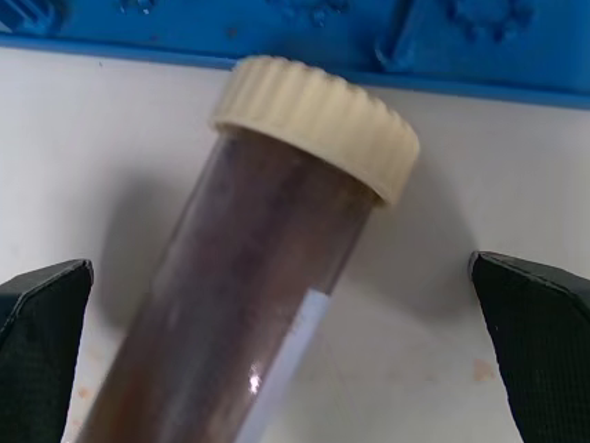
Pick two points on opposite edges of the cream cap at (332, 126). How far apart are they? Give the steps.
Actual size ≈ 3.2 cm
Opposite edges: (230, 81), (414, 163)
Size in pixels = √((414 − 230)² + (163 − 81)²) = 201 px
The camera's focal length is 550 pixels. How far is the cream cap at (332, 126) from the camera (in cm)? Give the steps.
Distance = focal length × actual size / size in pixels = 550 × 3.2 / 201 = 8.8 cm
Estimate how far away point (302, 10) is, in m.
0.10
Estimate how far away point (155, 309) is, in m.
0.08
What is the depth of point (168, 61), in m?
0.11
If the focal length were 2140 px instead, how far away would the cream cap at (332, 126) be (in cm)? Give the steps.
Distance = focal length × actual size / size in pixels = 2140 × 3.2 / 201 = 34.1 cm
